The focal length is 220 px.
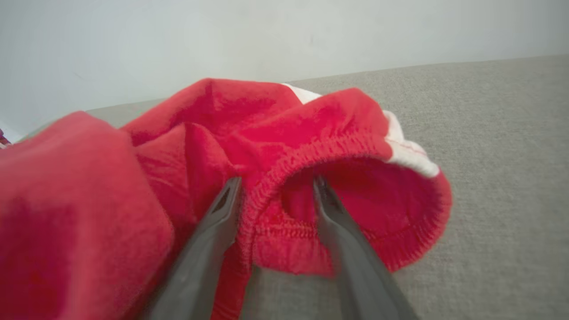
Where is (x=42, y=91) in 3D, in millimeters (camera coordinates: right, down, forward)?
(-707, -250, 596)

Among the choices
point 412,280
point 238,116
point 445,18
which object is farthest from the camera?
point 445,18

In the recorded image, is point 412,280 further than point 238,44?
No

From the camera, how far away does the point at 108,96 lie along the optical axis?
56.4cm

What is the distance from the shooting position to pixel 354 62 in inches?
15.55

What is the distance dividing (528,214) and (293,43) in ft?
1.336

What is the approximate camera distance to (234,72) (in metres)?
0.452

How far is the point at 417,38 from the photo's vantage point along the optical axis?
13.76 inches

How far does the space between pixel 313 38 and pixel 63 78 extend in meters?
0.659

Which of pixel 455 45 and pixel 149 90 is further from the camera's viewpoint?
pixel 149 90

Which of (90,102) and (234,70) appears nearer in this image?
(234,70)

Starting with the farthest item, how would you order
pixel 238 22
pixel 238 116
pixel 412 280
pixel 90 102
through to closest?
pixel 90 102
pixel 238 22
pixel 238 116
pixel 412 280

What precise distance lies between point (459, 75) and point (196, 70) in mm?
464

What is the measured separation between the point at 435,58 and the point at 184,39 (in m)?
0.464

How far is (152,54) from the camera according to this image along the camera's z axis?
1.497 feet

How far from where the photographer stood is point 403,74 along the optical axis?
0.214 m

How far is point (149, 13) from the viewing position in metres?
0.397

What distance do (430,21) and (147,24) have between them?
1.665 ft

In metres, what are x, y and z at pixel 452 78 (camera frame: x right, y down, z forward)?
(0.149, -0.088, 0.189)

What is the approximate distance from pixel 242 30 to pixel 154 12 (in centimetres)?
17.1

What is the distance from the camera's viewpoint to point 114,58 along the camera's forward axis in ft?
1.572

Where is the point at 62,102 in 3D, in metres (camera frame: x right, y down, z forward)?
(-0.660, -0.221, 0.615)

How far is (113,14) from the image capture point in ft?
1.343
